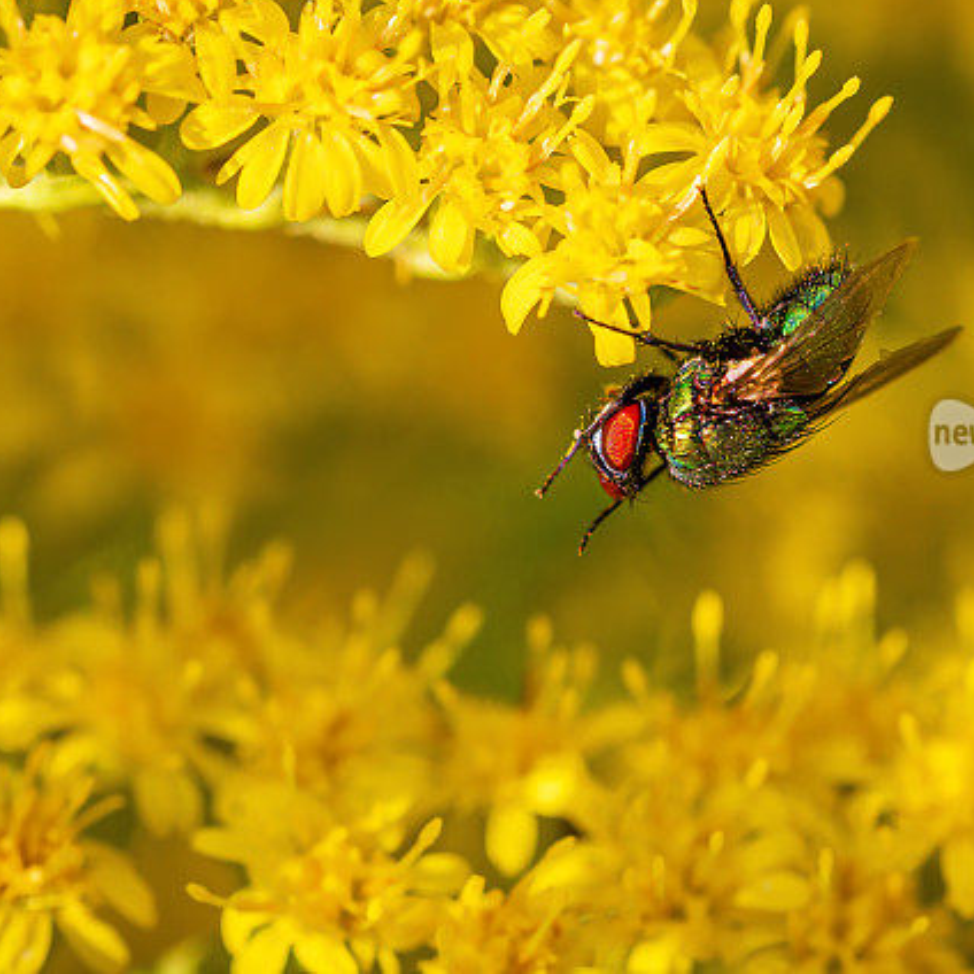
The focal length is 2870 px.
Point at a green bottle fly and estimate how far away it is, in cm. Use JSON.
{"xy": [745, 382], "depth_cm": 8.1}
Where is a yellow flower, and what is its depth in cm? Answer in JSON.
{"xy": [65, 99], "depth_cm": 7.4}
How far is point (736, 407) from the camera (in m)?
0.081
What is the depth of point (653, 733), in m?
0.094
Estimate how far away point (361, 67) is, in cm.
7.6
